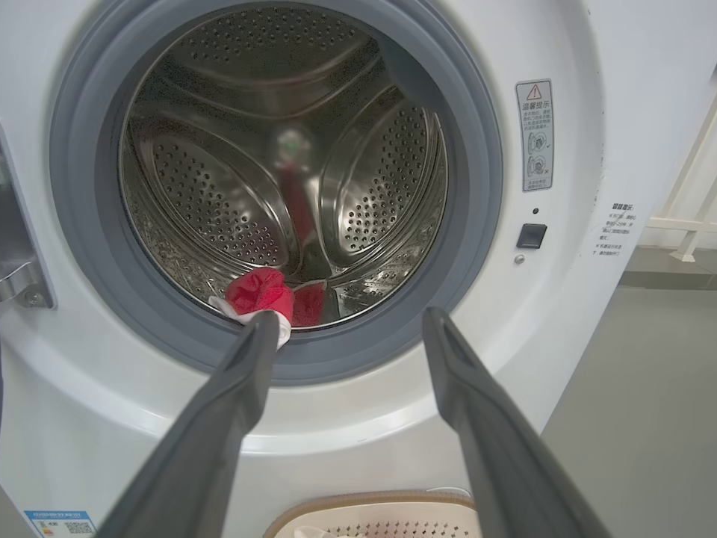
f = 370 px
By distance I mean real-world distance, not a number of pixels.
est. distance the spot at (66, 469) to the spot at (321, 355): 272mm
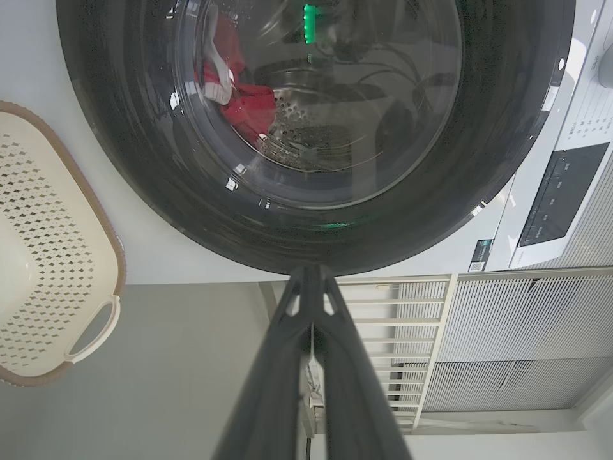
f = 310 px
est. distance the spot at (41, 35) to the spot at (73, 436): 602mm
